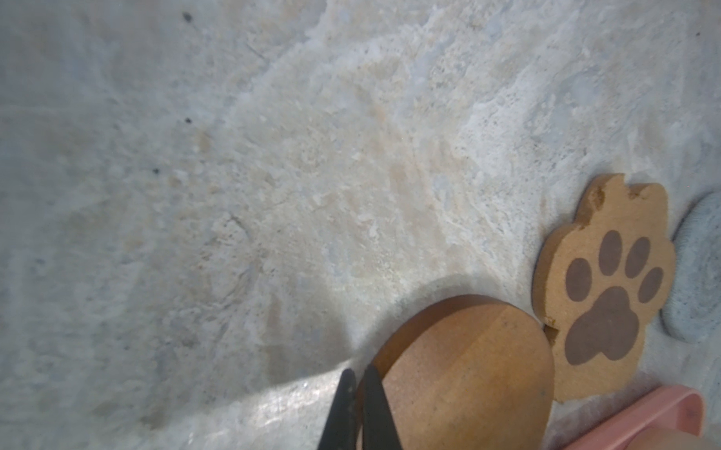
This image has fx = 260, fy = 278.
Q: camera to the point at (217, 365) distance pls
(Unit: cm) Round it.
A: The camera is 9 cm from the point at (217, 365).
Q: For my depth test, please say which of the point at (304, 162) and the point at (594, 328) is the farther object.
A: The point at (594, 328) is the farther one.
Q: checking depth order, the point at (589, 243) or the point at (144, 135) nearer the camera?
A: That would be the point at (144, 135).
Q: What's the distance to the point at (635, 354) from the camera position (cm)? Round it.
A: Close to 17 cm.
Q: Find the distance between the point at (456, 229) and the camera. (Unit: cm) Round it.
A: I'd say 12 cm.
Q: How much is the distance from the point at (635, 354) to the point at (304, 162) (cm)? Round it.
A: Somewhere around 23 cm.
